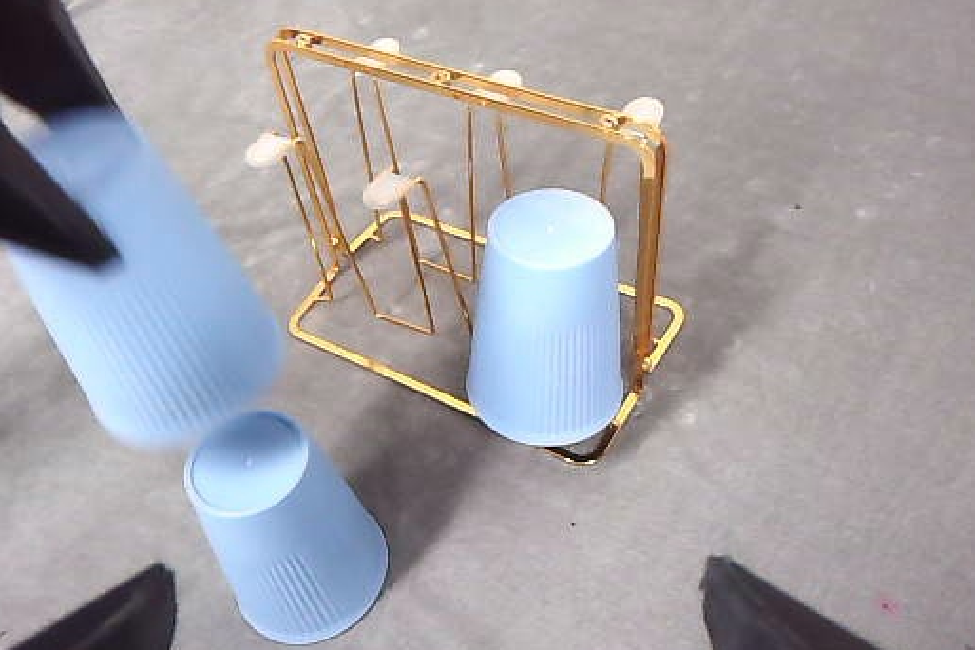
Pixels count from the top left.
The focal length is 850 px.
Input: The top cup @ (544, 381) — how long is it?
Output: 12.6 centimetres
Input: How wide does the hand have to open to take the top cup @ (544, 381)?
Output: 6.7 centimetres
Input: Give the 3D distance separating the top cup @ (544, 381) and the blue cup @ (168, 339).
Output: 18.8 centimetres
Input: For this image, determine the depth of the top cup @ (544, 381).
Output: 40.5 centimetres
